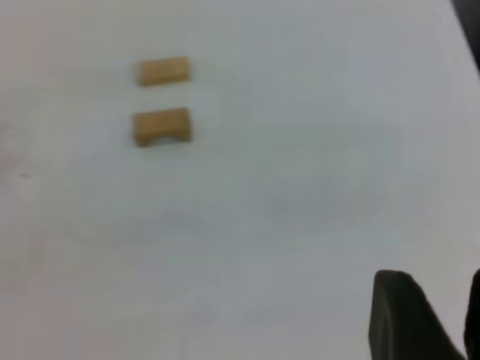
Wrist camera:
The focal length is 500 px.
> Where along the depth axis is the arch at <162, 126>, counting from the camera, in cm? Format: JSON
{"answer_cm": 47.1}
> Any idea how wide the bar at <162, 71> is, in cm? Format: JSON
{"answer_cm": 2.6}
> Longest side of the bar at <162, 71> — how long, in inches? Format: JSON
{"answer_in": 2.1}
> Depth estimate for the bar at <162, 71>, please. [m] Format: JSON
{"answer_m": 0.522}
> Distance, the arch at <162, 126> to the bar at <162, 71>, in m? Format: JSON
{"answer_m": 0.080}
